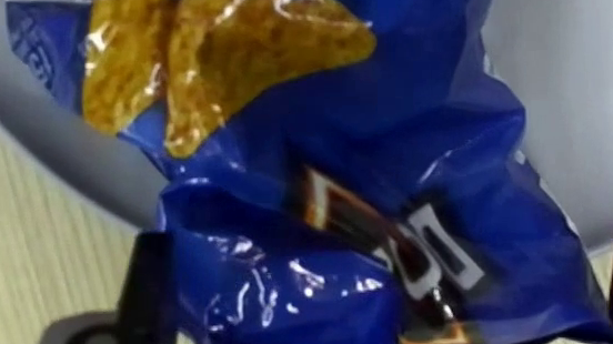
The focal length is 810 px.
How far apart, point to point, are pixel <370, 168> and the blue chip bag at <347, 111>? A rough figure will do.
15 millimetres
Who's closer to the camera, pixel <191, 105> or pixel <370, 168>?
pixel <191, 105>
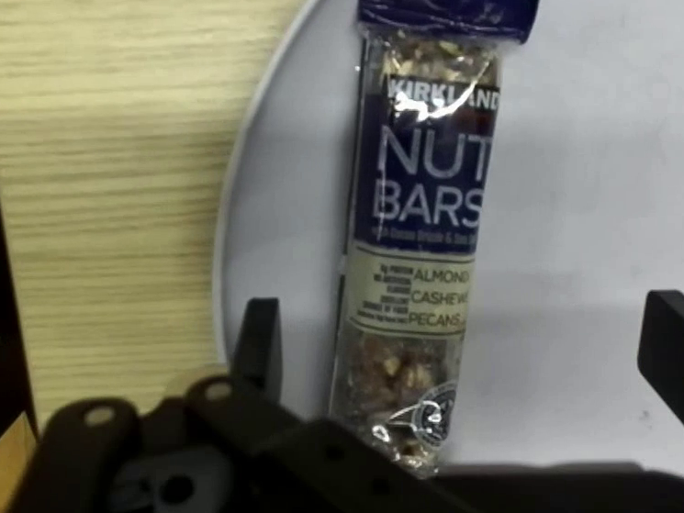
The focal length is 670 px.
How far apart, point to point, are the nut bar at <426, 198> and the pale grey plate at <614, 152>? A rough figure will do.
63 millimetres
